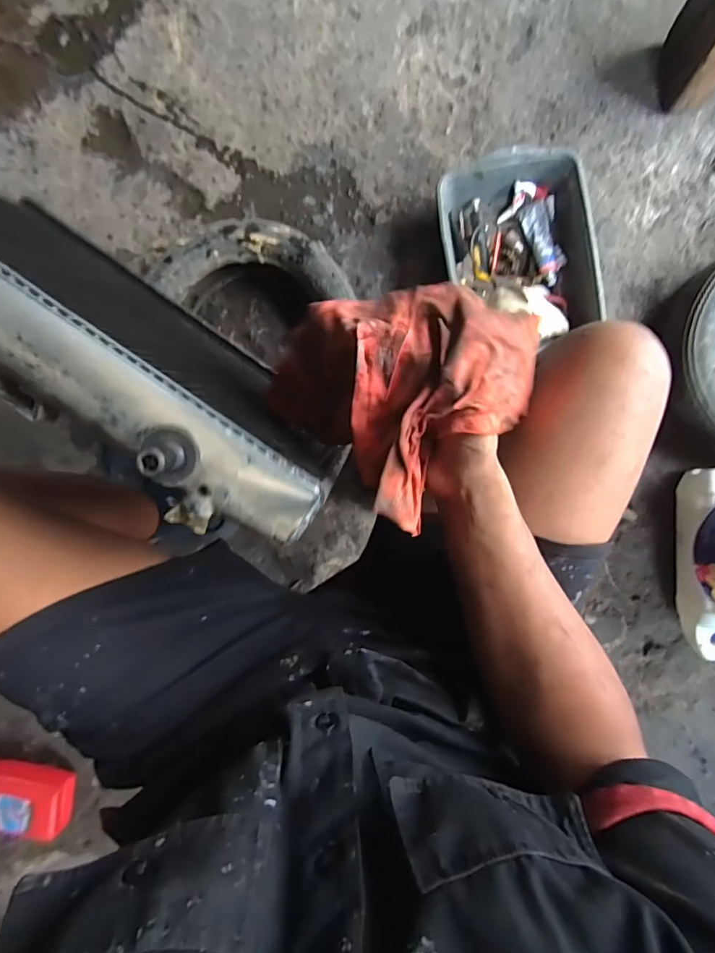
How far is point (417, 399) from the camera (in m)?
0.339
